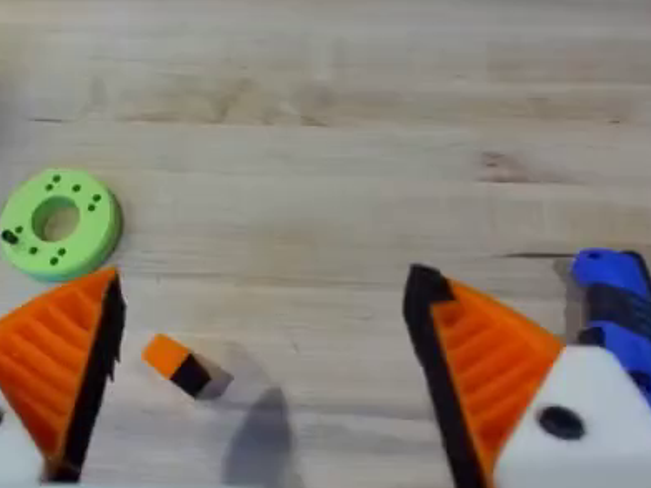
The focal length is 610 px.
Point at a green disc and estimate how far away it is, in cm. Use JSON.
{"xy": [57, 193], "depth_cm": 46.3}
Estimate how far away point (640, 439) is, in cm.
12.7
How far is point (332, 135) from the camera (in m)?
0.484
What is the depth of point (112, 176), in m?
0.487
